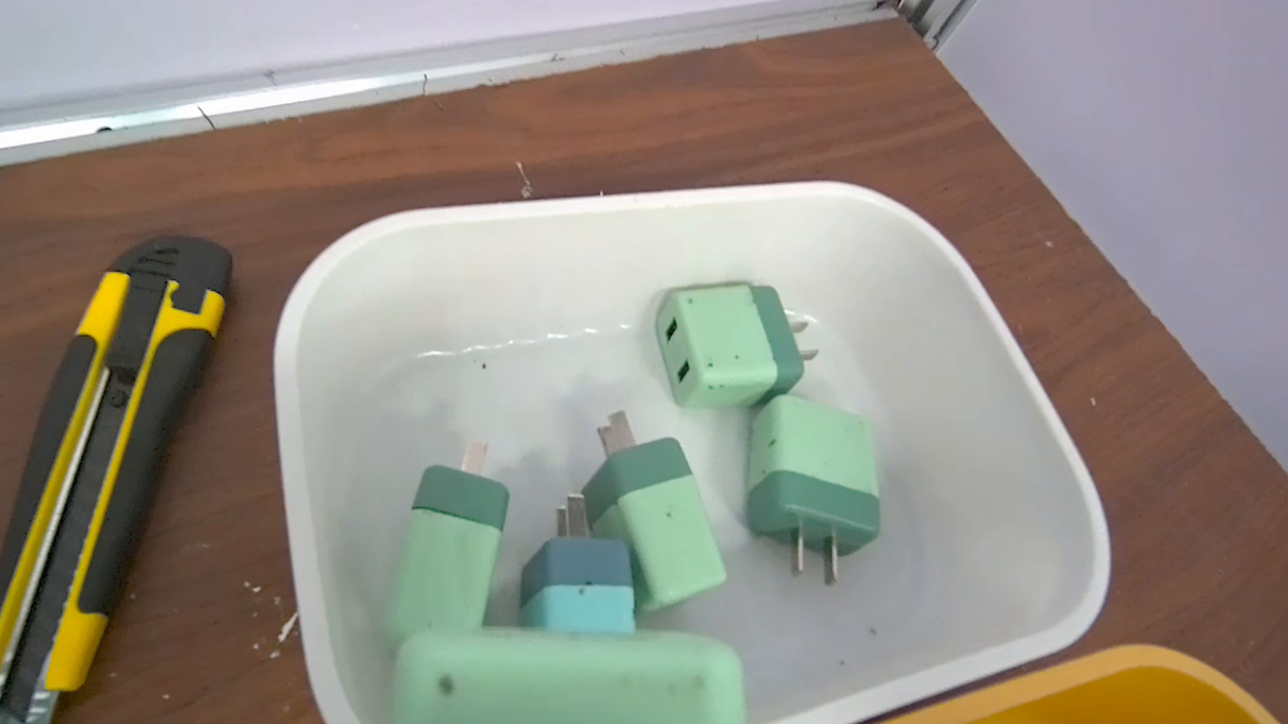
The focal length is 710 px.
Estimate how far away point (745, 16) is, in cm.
43.4
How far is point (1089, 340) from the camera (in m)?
0.36
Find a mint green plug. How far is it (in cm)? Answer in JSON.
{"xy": [568, 703], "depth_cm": 7.3}
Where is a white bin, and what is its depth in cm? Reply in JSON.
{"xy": [304, 319], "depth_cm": 19.6}
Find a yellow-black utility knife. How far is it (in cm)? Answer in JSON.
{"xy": [102, 463], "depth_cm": 21.8}
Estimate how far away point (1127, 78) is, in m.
0.42
